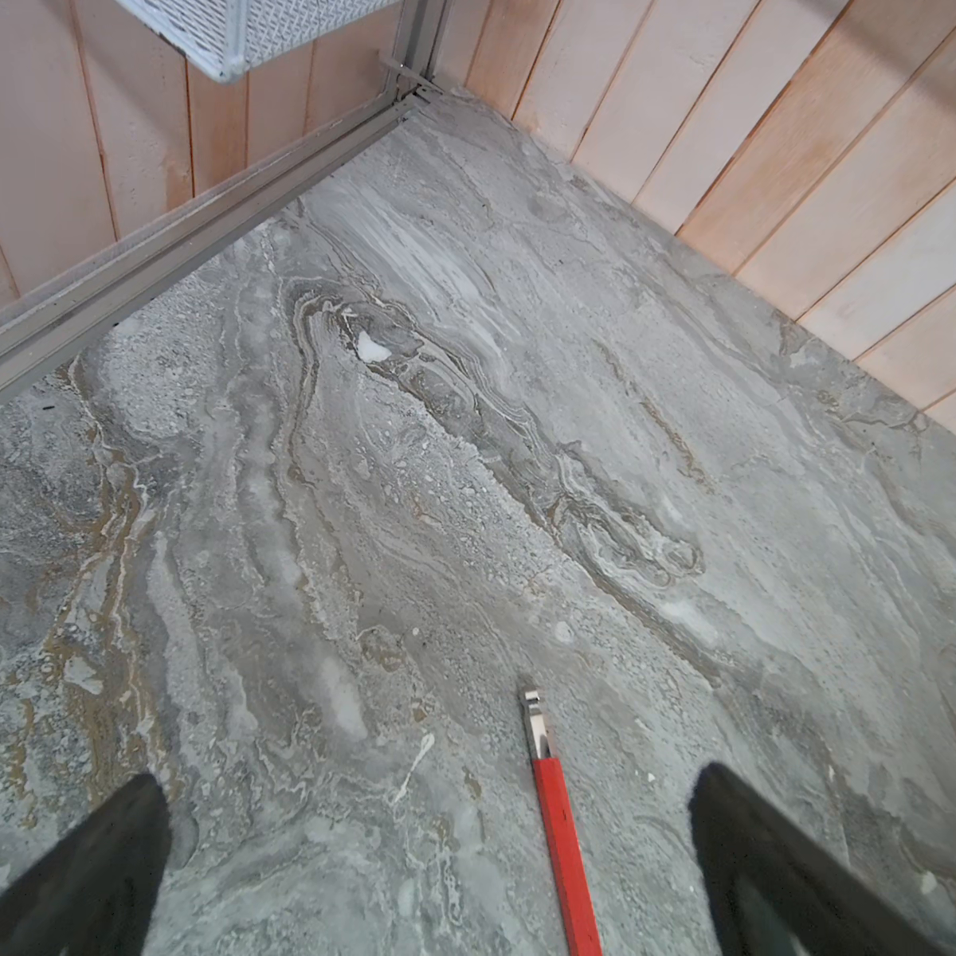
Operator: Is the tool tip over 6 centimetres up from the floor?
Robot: yes
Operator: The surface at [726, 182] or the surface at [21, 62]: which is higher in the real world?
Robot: The surface at [21, 62] is higher.
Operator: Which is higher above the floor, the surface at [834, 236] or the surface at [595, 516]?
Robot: The surface at [834, 236] is higher.
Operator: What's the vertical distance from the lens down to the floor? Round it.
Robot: The camera is at 24 centimetres.
